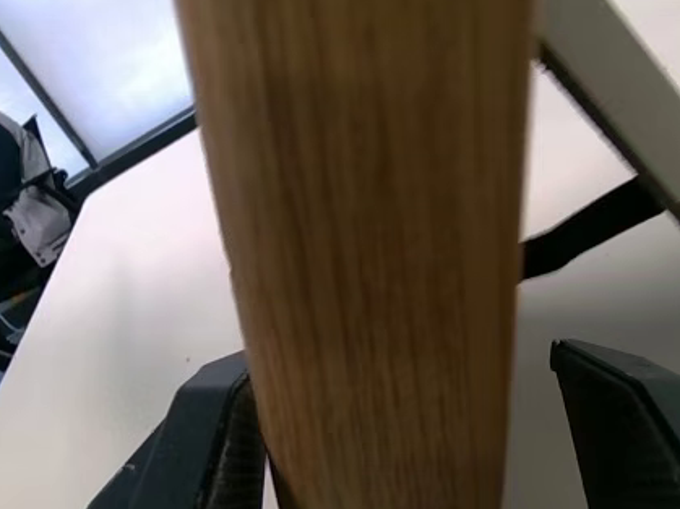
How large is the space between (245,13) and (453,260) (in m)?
0.028

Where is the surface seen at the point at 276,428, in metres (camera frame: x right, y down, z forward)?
(-0.007, 0.020, 0.071)

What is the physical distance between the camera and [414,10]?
5.5 cm

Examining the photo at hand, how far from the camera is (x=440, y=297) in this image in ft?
0.204

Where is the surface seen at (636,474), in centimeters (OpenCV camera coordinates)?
(3.4, 2.5, 7.1)

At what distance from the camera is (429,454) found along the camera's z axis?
0.069 metres

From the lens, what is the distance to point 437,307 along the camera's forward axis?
63 mm

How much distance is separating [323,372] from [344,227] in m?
0.016

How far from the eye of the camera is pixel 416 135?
0.193ft

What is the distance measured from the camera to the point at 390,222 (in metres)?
0.061

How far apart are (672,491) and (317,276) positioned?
0.140 feet

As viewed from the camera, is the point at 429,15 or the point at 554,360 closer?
the point at 429,15

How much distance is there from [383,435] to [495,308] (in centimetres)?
1.8

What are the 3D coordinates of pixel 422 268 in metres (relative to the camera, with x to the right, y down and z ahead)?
(0.008, 0.001, 0.061)

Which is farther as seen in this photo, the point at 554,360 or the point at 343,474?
the point at 554,360

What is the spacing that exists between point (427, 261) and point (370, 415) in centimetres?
1.8

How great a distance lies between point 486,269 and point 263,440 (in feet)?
0.120

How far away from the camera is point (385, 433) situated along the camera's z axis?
6.8cm

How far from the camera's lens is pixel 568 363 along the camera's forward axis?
9.1 cm

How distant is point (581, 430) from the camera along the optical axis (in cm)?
8.9
